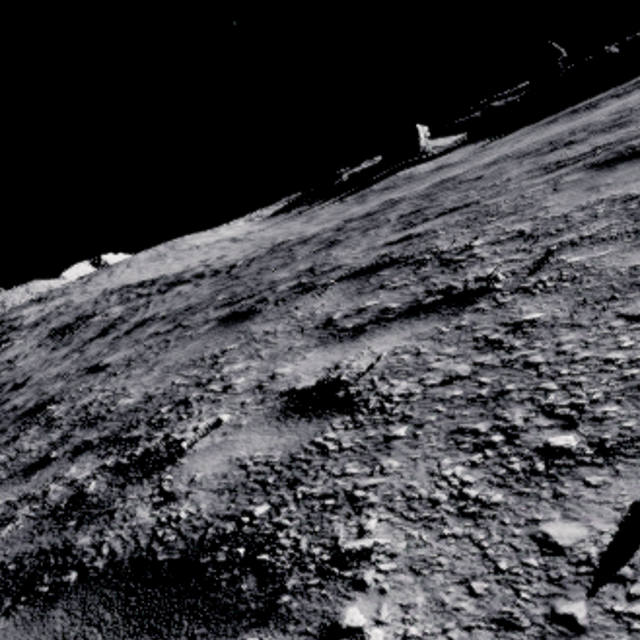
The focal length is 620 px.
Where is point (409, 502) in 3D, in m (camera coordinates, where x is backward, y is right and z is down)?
(-1.65, 0.24, 0.48)

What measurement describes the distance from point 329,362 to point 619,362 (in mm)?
1699

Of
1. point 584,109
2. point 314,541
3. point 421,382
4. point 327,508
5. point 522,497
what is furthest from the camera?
point 584,109

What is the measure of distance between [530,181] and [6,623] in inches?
244

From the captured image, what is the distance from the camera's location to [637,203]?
3.66 m

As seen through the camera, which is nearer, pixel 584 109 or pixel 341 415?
pixel 341 415

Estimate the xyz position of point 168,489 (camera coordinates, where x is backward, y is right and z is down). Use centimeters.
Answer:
(-258, -60, 67)

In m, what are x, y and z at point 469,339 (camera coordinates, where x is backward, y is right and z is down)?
(-2.68, 0.66, 0.08)

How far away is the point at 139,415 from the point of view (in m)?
4.16

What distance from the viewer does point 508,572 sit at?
124 centimetres

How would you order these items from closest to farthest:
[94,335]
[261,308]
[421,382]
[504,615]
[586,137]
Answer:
[504,615], [421,382], [261,308], [586,137], [94,335]

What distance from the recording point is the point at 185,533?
2.10 metres

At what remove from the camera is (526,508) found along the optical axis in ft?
4.61

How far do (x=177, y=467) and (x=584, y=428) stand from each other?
1794 millimetres

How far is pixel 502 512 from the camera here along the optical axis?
1.43 m

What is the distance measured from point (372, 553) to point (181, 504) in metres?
1.06

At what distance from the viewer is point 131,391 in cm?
518

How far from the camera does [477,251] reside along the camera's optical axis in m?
4.36

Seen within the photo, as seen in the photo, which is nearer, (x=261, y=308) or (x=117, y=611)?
(x=117, y=611)

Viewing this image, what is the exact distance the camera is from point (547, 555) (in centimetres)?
123

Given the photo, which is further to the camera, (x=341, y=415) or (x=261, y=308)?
(x=261, y=308)

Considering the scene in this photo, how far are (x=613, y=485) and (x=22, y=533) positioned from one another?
2557mm

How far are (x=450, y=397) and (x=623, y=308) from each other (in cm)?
74
